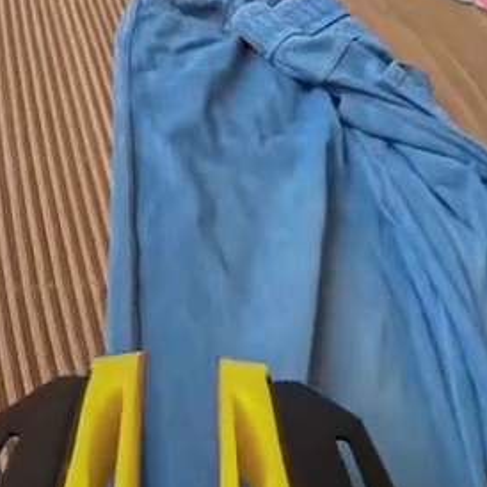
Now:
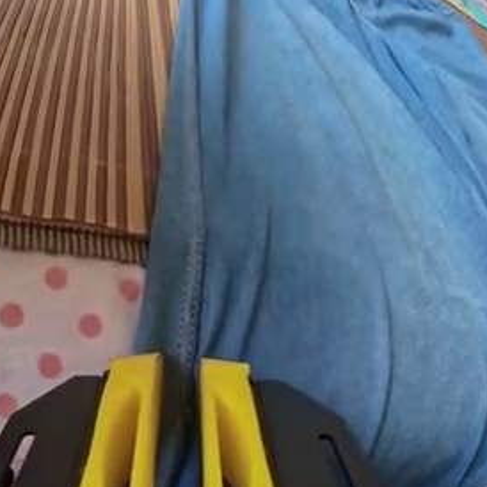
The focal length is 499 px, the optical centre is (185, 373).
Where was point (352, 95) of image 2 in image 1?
[237, 327]
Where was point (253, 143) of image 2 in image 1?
out of view
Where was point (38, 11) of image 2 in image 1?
out of view
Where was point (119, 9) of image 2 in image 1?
out of view
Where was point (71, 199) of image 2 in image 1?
out of view
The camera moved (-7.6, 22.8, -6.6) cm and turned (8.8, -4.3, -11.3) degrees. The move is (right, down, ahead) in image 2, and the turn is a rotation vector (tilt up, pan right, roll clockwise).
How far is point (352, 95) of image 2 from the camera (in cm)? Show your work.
In image 1: (237, 327)
Lens distortion: too large to triangulate
Depth ≈ 32.4 cm
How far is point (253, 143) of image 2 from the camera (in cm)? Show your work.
In image 1: out of view, so can't triangulate
Depth ≈ 24.6 cm
